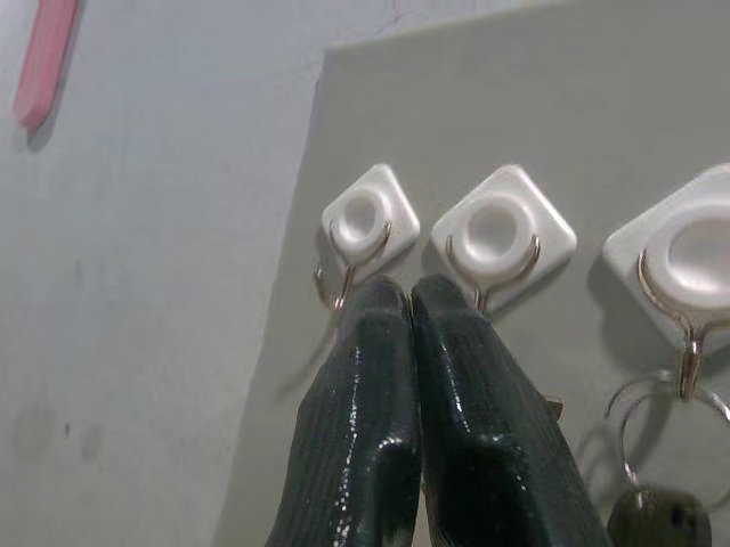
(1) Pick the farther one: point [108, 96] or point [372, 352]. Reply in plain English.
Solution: Comparing point [372, 352] and point [108, 96], the more distant object is point [108, 96].
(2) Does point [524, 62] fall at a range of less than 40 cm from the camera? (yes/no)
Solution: Yes.
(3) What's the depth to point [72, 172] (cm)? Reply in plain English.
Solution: The distance between the lens and point [72, 172] is 42.0 cm.
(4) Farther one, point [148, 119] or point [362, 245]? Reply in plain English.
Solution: As for point [148, 119] and point [362, 245], the farther away is point [148, 119].
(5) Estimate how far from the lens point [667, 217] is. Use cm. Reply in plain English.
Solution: The estimated depth of point [667, 217] from the camera is 13.7 cm.
